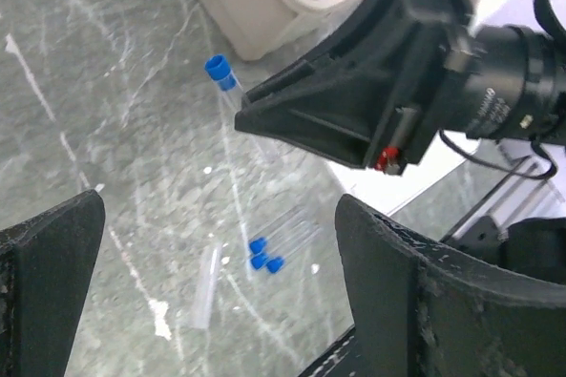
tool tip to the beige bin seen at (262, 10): 32.9 cm
